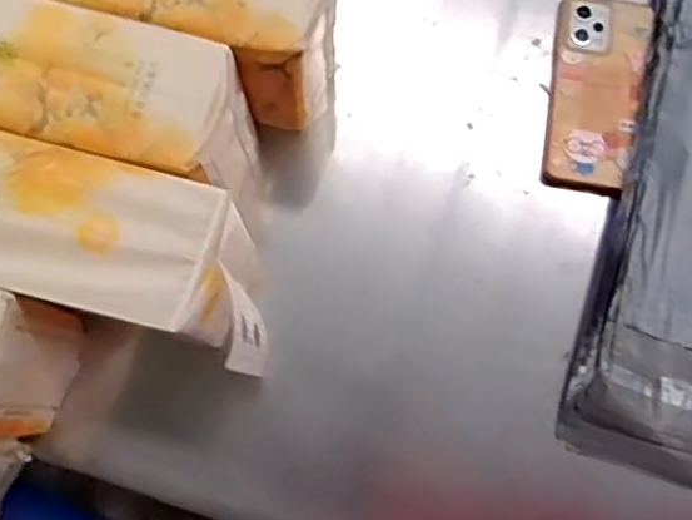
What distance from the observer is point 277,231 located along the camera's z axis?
1.838 feet

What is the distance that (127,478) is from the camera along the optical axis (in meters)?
0.51

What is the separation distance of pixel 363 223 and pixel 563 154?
166mm

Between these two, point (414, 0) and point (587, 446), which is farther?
point (414, 0)

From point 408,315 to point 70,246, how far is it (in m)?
0.26

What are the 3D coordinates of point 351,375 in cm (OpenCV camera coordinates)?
(0.4, 8.6, 55.1)

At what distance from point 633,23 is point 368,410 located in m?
0.38

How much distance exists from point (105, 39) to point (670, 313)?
43.9 centimetres

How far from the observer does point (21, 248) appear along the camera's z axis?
0.41 meters

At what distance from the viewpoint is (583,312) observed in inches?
21.16

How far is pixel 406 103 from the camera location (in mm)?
584

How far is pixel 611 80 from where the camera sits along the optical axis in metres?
0.57

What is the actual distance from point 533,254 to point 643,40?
0.667 ft

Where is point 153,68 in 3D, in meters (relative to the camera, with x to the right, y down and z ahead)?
(-0.118, -0.118, 0.438)

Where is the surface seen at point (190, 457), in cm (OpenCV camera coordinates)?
(-10.7, 13.7, 51.6)

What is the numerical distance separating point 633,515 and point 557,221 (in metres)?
0.22

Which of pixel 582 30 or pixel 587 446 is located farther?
pixel 582 30

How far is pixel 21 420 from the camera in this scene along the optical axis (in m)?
0.48

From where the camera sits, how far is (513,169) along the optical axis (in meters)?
0.56

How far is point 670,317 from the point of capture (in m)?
0.54
